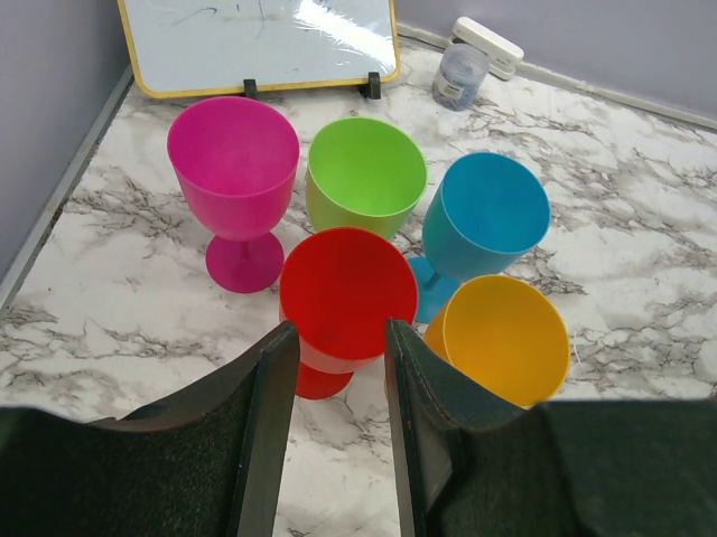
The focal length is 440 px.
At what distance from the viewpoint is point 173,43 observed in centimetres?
45.0

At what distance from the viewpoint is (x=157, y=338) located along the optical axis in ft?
1.254

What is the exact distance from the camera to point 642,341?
47.7 centimetres

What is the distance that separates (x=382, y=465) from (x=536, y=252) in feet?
0.952

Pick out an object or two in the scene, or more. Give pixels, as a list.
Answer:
- red glass (347, 291)

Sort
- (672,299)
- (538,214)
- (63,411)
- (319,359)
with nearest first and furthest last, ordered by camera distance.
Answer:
(319,359)
(538,214)
(63,411)
(672,299)

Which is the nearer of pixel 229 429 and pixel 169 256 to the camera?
pixel 229 429

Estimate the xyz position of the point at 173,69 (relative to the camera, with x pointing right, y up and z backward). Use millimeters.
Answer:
(-198, 213, -454)

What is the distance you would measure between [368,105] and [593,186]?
30.6 cm

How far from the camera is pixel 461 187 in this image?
1.132ft

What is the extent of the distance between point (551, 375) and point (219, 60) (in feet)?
1.456

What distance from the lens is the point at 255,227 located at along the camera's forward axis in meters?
0.309

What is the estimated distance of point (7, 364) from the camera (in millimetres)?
352

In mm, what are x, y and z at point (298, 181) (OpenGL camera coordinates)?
(-70, 101, -478)

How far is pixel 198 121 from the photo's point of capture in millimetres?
298

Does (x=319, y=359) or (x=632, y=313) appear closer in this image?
(x=319, y=359)

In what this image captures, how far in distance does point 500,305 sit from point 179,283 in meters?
0.284

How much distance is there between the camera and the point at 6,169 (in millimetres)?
386
